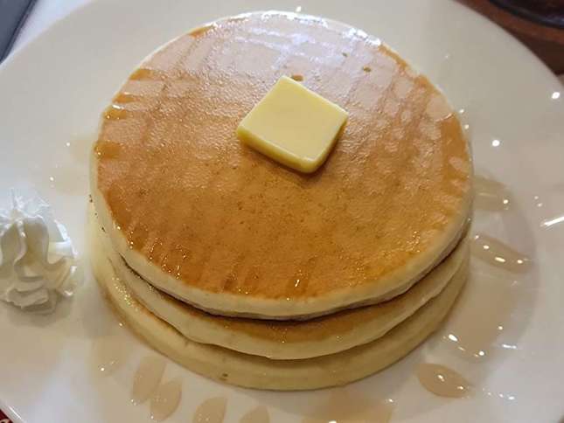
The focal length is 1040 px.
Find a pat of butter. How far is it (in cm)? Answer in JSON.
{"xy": [293, 126], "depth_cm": 34.7}
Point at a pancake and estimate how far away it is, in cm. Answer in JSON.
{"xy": [267, 204], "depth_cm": 33.7}
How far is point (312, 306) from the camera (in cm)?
32.0
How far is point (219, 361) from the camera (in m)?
0.338
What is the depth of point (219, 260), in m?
0.327
